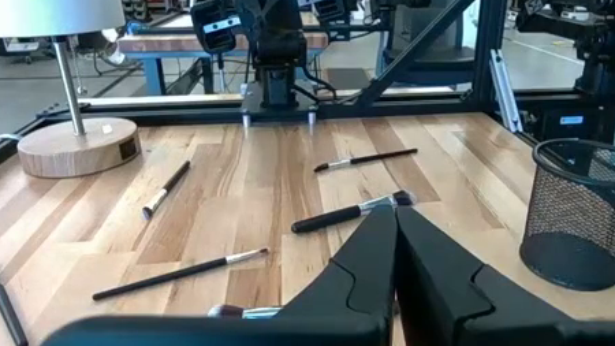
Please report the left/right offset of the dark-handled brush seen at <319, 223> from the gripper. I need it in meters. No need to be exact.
left: 0.05 meters
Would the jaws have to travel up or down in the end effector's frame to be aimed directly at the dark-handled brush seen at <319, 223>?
down
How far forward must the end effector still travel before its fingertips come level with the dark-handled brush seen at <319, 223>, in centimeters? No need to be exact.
29 centimeters
